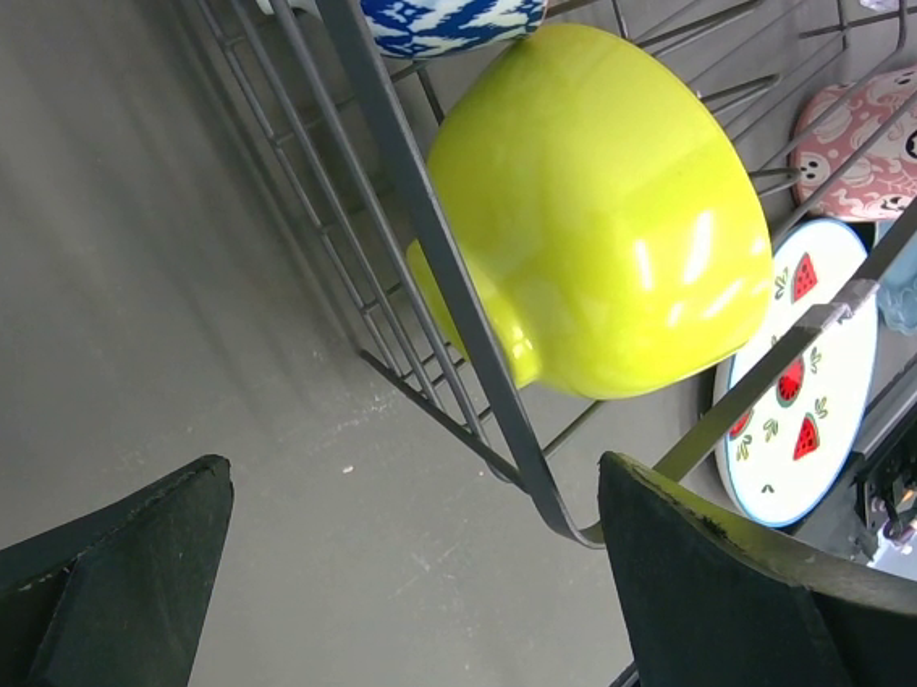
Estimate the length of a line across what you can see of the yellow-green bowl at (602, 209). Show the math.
Actual size: about 9.1 cm
Opposite edges: (530, 40), (674, 381)
Size in pixels = sqrt((674 - 530)^2 + (381 - 40)^2) = 370 px
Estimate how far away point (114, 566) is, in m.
0.096
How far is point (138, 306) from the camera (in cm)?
19.8
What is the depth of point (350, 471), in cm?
25.3
